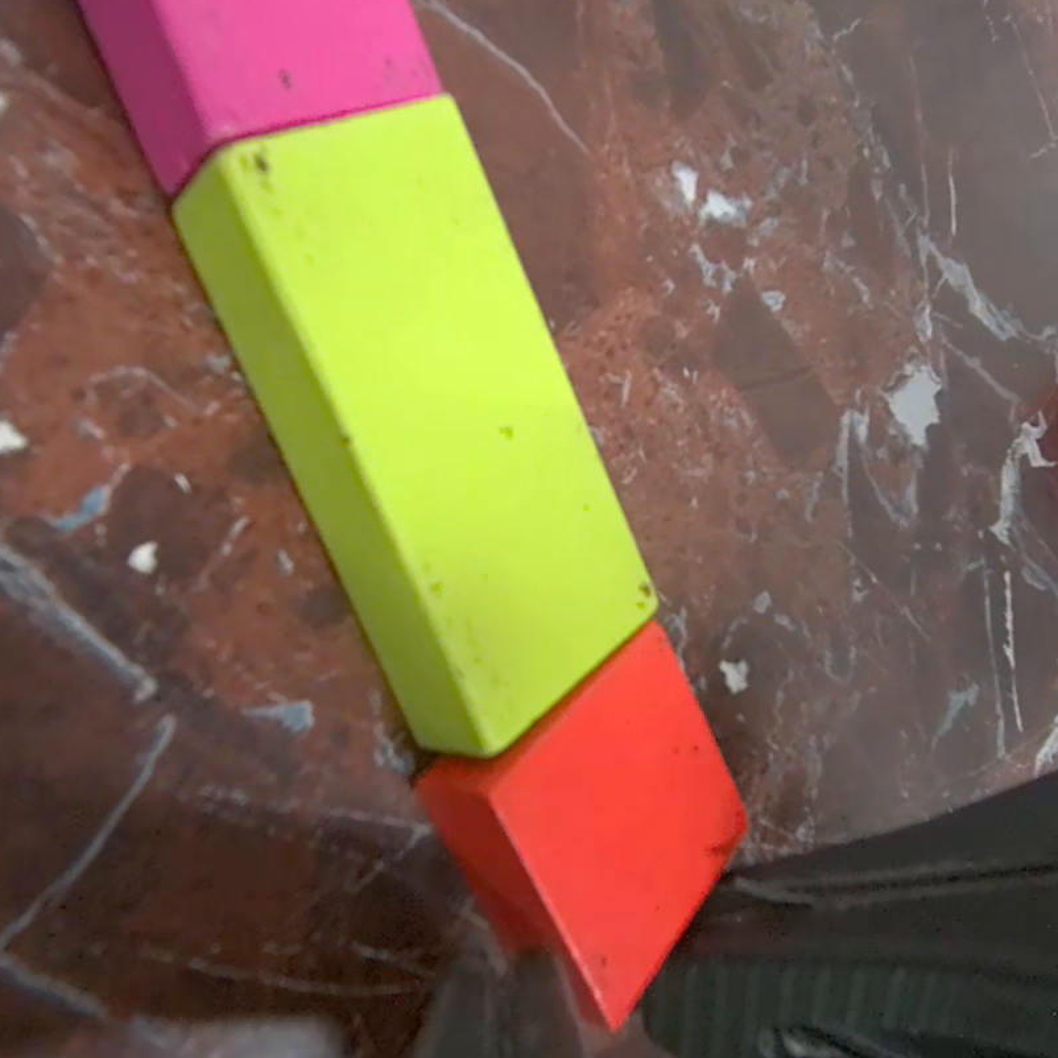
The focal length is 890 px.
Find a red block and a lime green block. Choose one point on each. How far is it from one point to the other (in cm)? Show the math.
Red block: at (592, 826), depth: about 9.4 cm
Lime green block: at (346, 239), depth: about 8.5 cm
Difference across the image: about 6.1 cm
Depth difference = 9.4 - 8.5 = 0.9 cm
Straight-line distance = sqrt(difference across the image^2 + depth difference^2) = sqrt(6.1^2 + 0.9^2) = 6.2 cm
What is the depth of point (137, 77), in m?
0.08
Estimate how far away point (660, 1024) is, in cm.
10.8
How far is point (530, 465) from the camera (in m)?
0.10
